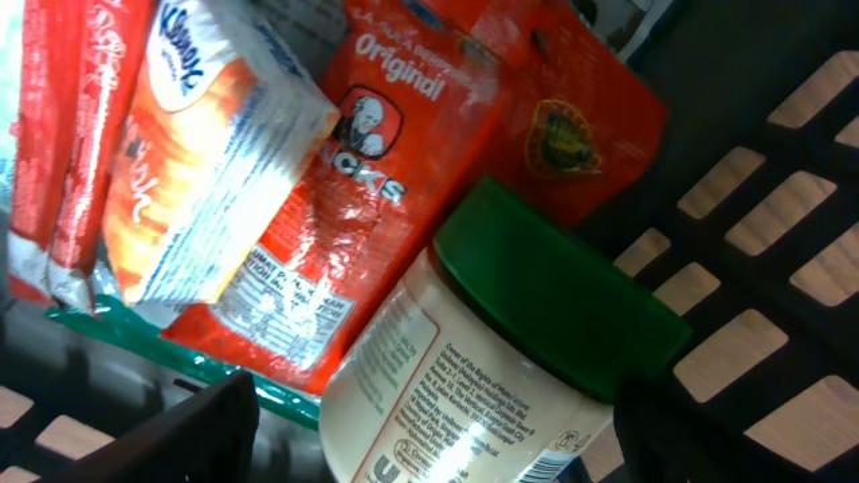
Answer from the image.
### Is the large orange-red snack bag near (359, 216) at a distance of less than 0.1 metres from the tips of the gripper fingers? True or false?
true

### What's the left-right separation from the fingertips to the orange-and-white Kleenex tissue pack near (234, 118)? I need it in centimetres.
left: 4.2

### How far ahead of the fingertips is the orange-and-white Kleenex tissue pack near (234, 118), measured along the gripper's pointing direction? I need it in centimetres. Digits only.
2.5

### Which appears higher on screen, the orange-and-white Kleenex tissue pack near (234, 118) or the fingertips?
the orange-and-white Kleenex tissue pack near (234, 118)

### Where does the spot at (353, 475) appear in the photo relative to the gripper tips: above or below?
below

